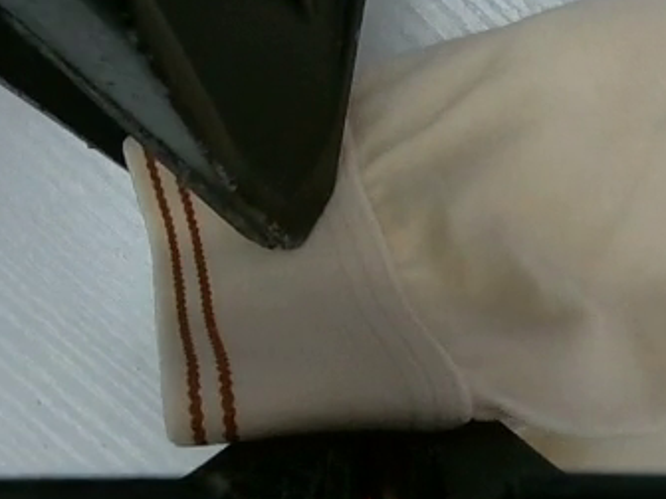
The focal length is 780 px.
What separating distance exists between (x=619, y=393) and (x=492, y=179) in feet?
0.15

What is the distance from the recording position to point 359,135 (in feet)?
0.49

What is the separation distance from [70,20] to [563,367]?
0.10 meters

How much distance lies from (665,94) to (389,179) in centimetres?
5.3

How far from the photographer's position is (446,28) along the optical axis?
5.74 inches

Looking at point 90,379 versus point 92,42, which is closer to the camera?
point 92,42

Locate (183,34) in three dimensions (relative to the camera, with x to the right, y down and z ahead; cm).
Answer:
(-1.5, -2.1, 7.7)

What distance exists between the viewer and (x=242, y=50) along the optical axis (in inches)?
3.47

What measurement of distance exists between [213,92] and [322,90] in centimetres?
2.6

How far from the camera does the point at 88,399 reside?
168mm

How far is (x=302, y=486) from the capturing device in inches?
3.09

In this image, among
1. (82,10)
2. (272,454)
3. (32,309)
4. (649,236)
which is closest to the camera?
(82,10)

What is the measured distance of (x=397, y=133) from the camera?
0.484ft

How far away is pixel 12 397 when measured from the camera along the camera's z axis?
0.560 ft

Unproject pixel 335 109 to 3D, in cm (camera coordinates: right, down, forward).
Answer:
(0.1, -2.0, 11.4)

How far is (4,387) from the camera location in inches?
6.70

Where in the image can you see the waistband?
(203, 301)

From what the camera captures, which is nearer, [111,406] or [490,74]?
[490,74]
